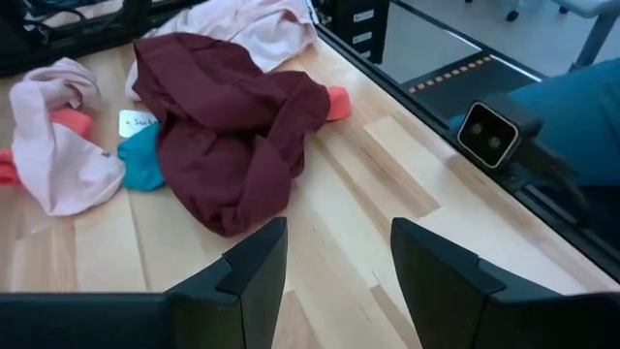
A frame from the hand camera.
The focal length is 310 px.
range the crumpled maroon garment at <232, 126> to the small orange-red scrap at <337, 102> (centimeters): 10
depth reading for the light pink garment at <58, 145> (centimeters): 27
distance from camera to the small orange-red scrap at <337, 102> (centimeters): 31
